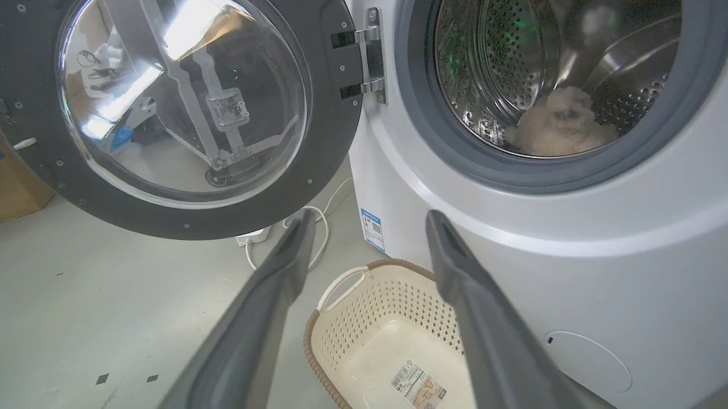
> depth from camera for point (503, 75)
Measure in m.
0.66 m
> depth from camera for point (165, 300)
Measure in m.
0.72 m
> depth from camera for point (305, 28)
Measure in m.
0.37 m
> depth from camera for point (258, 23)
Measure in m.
0.30 m
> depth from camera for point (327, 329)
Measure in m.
0.48 m
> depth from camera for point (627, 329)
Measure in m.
0.32 m
